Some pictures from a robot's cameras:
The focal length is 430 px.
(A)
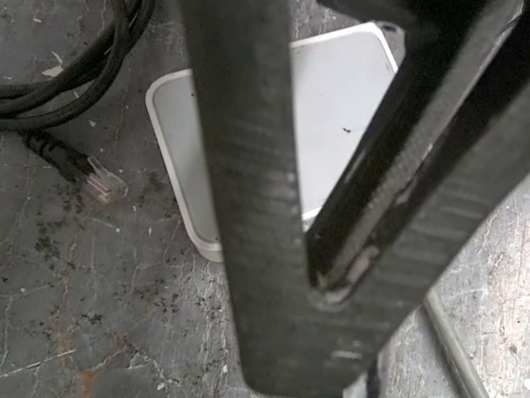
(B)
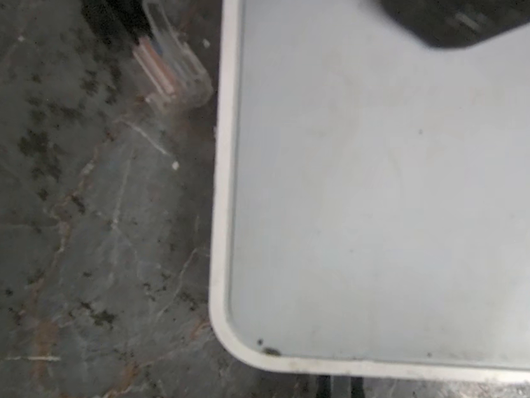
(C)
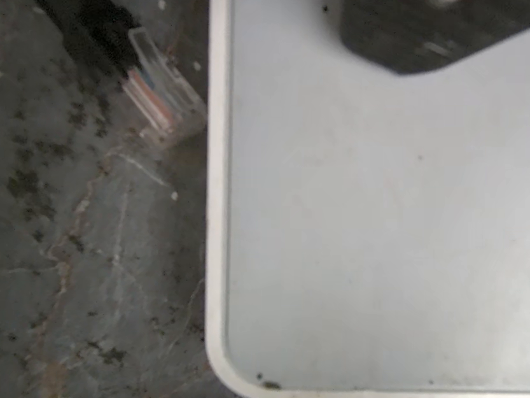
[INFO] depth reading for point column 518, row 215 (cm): 7
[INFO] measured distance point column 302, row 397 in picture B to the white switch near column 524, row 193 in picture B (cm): 6
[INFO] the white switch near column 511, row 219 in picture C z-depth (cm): 7
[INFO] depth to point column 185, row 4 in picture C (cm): 9
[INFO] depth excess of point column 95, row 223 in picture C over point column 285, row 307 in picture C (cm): 2
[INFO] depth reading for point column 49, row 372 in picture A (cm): 18
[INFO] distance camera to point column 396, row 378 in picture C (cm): 7
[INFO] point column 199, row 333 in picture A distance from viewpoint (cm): 18
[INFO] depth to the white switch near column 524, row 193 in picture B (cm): 7
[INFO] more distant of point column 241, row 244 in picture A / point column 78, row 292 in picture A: point column 78, row 292 in picture A
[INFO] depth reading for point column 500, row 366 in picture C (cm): 7
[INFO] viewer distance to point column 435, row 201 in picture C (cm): 7
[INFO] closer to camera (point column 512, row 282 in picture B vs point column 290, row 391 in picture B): point column 512, row 282 in picture B
